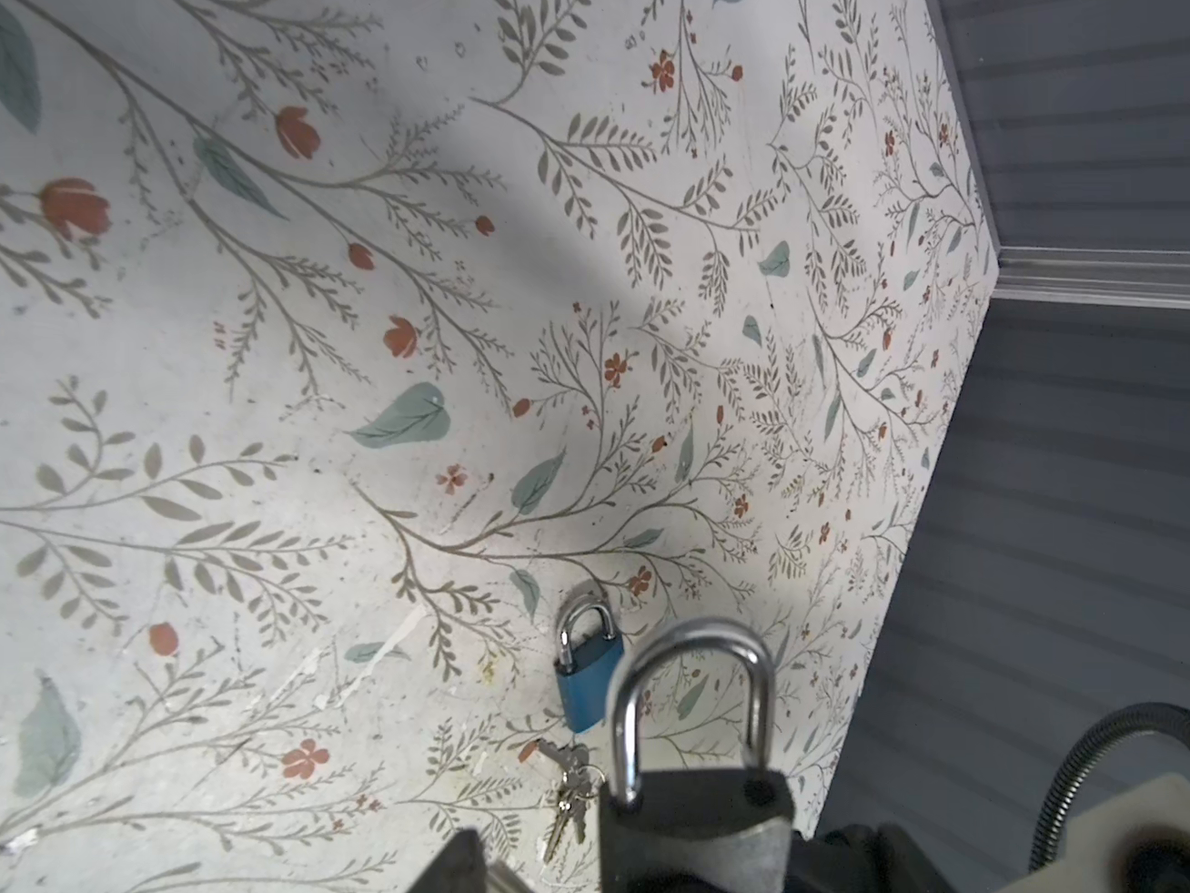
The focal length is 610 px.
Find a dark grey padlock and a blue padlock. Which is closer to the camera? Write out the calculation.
Dark grey padlock: pixel (689, 823), depth: about 9.7 cm
Blue padlock: pixel (586, 664), depth: about 28.8 cm
Compare the depths: 9.7 < 28.8
Closer to the camera: dark grey padlock
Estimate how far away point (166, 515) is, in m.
0.16
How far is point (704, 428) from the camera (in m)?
0.33
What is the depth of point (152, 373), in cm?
15.4
